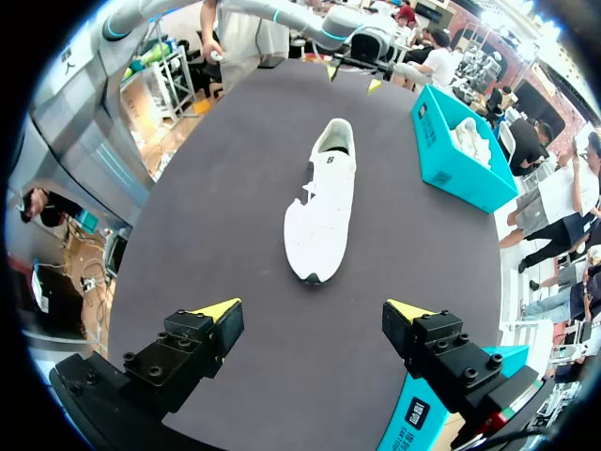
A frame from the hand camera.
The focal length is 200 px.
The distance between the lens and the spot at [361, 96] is 567 millimetres.
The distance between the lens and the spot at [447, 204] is 431 millimetres.
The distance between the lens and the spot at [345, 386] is 264 millimetres.
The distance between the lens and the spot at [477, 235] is 412 millimetres.
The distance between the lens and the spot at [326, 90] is 554 millimetres.
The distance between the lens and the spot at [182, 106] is 1526 millimetres.
